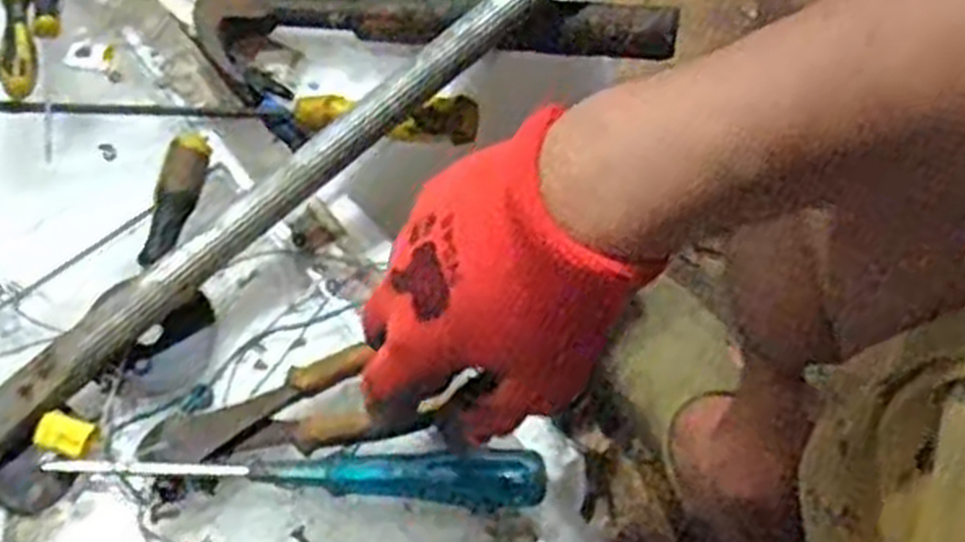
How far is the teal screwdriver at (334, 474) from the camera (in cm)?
50.1
